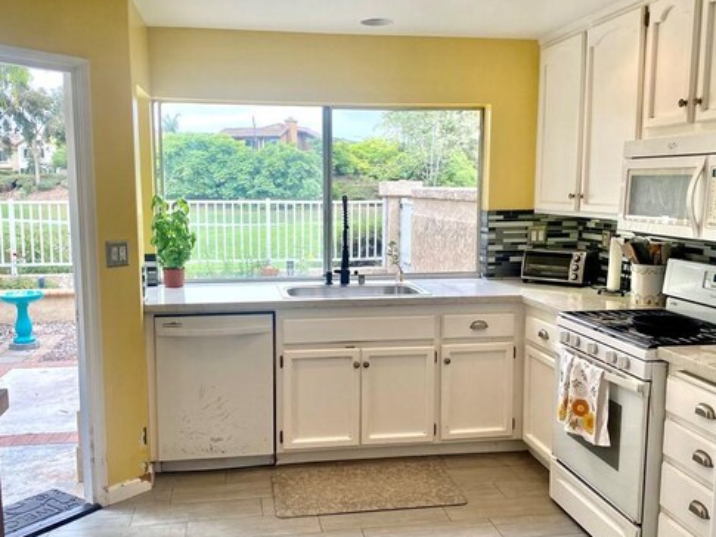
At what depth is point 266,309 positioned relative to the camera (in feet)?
11.1

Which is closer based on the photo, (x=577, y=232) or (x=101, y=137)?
(x=101, y=137)

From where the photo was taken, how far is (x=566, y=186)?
3.74 metres

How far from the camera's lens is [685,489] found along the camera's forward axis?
2.30m

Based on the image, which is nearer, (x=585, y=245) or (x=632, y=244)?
(x=632, y=244)

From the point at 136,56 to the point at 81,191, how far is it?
0.80 meters

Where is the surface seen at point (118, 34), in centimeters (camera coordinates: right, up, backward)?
(-105, 103, -295)

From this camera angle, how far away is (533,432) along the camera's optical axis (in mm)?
3552

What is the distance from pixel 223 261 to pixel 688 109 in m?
2.60

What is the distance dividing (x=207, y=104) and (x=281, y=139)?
474 millimetres

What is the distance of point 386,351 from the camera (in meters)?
3.52

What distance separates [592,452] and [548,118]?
6.71 feet

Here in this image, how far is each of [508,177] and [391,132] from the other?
78cm

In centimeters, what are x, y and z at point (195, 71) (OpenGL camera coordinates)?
(-91, 111, -376)

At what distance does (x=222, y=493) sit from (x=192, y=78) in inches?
88.6

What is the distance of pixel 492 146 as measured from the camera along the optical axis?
412 cm

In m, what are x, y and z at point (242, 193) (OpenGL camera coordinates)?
(-0.70, 0.45, -4.04)

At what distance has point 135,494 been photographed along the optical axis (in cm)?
318

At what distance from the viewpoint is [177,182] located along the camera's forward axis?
395cm

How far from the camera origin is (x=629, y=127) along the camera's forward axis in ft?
10.3

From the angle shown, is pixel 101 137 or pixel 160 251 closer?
pixel 101 137
